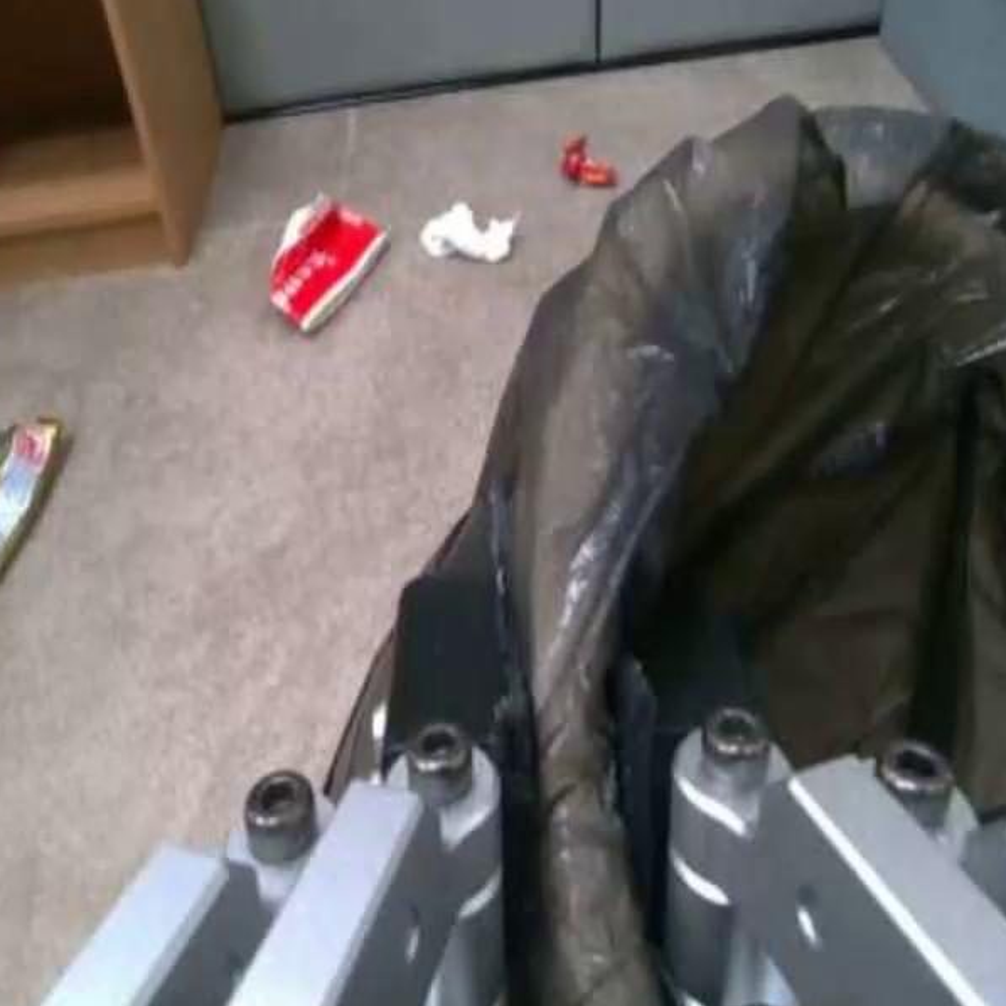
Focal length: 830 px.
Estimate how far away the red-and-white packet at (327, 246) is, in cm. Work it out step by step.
Real span ~ 14.9 cm
Endpoints: (277, 310), (356, 212)
Span in pixels = sqrt((356 - 277)**2 + (310 - 212)**2) = 126 px
Depth = focal length * real span / span in pixels = 830 * 14.9 / 126 = 98.2 cm
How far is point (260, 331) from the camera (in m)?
0.934
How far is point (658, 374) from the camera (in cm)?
12.8
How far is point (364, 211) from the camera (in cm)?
107.1
